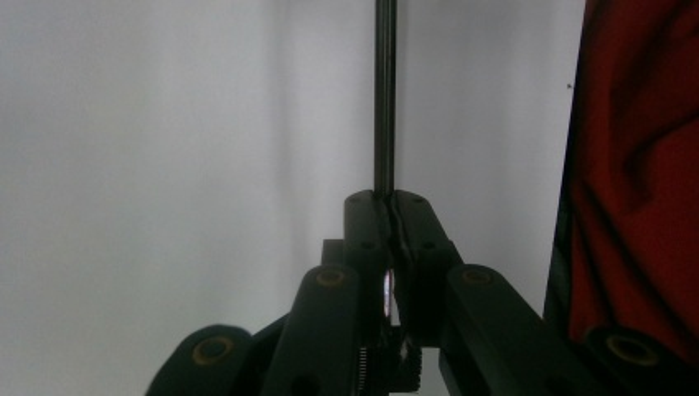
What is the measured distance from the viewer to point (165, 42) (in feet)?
0.463

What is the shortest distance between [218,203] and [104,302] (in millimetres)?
59

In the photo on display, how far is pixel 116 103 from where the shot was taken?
140 millimetres

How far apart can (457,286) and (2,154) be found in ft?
0.560

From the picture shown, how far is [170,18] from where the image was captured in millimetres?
141

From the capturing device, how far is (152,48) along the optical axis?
14.1cm

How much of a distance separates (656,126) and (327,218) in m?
0.192

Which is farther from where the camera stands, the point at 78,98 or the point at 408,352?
the point at 78,98

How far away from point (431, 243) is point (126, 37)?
142 millimetres

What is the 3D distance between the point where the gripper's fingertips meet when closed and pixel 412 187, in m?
0.044

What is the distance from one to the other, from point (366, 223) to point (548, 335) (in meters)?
0.044

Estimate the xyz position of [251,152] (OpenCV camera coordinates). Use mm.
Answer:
(-40, -19, 145)

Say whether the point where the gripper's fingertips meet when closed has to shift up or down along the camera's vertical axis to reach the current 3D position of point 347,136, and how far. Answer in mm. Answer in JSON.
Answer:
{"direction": "up", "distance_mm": 33}

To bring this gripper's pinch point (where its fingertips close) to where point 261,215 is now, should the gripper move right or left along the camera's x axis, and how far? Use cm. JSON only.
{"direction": "left", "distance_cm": 4.6}

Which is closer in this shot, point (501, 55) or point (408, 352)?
point (408, 352)

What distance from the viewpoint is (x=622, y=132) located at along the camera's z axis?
0.676 feet

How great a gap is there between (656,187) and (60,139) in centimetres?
27.8

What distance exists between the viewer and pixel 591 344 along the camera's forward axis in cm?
5.7

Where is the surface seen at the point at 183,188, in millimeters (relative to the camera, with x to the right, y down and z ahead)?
(-67, -4, 143)

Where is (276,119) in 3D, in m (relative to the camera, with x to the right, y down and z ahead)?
(-0.030, -0.032, 0.146)

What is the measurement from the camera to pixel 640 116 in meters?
0.202

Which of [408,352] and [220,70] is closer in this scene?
[408,352]

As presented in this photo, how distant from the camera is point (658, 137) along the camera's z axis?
0.193 metres

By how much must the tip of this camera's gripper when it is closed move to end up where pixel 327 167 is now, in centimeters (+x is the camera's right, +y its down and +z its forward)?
(-1.9, -2.0, 3.5)

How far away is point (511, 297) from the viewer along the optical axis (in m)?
0.065
